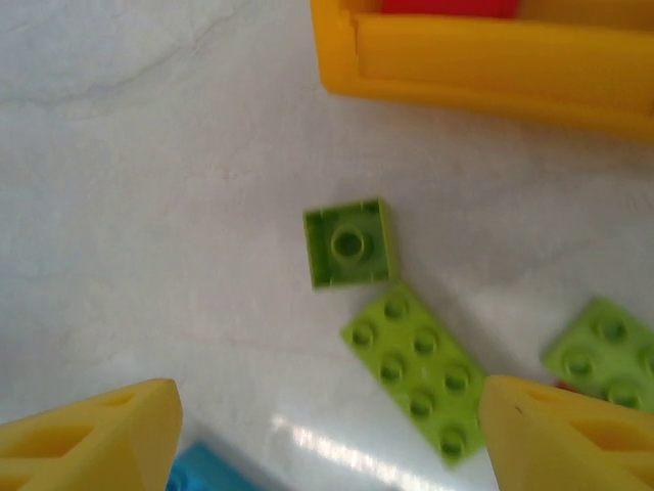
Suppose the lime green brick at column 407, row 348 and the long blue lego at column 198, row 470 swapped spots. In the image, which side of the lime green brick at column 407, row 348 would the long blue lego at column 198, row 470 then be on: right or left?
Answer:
Right
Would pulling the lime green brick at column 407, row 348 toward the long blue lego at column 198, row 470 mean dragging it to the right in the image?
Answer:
No
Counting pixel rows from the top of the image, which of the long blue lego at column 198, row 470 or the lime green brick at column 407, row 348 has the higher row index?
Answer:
The long blue lego
